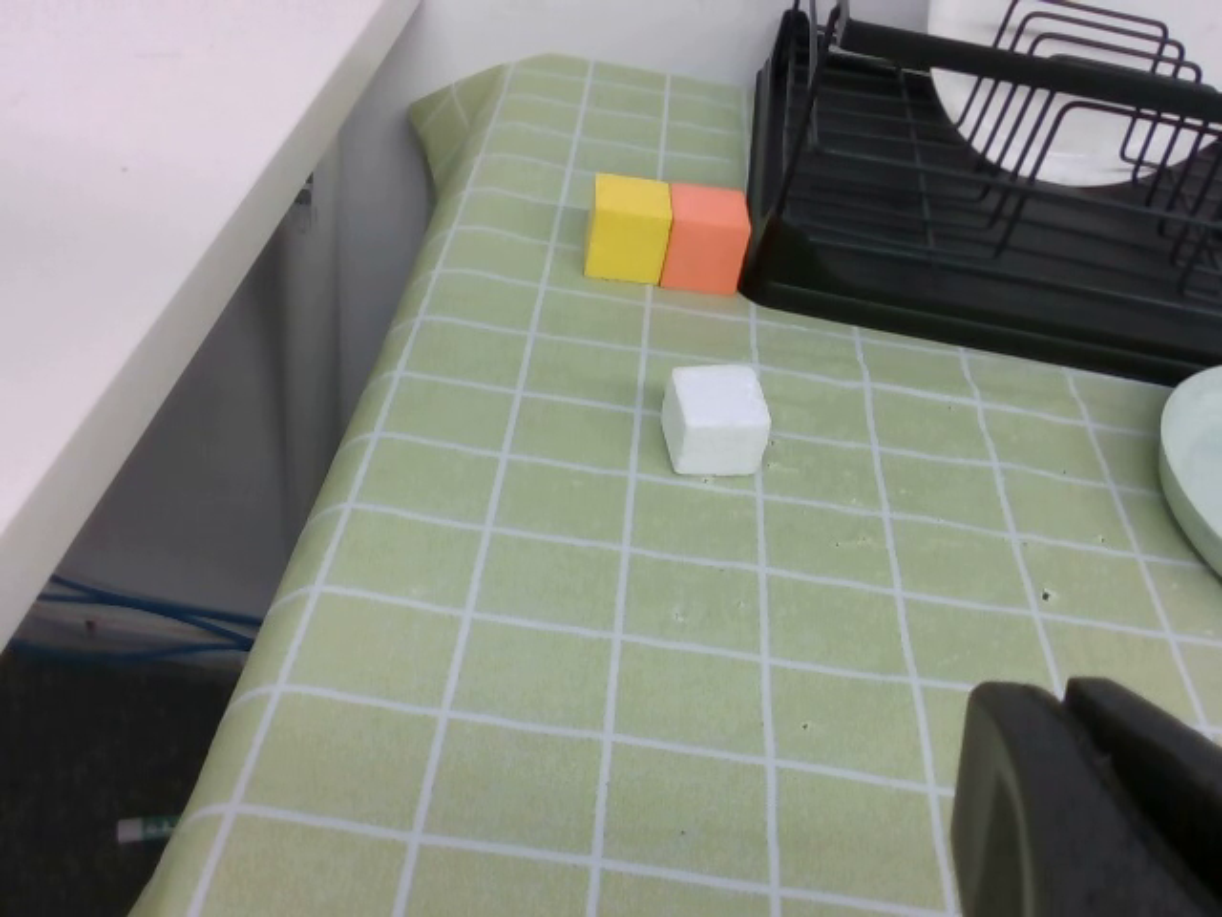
Does the right side of the frame lie nearer to the rack at [888, 220] than the left side does?
[A] yes
[B] no
[A]
Pushed sideways the short way to the frame's border, which border does the plate at [1089, 151] hit, right or left?
[A] left
[B] right
[B]
Which way should the plate at [1089, 151] slide to get farther from the centre of the photo, left or right?
[A] left
[B] right
[B]
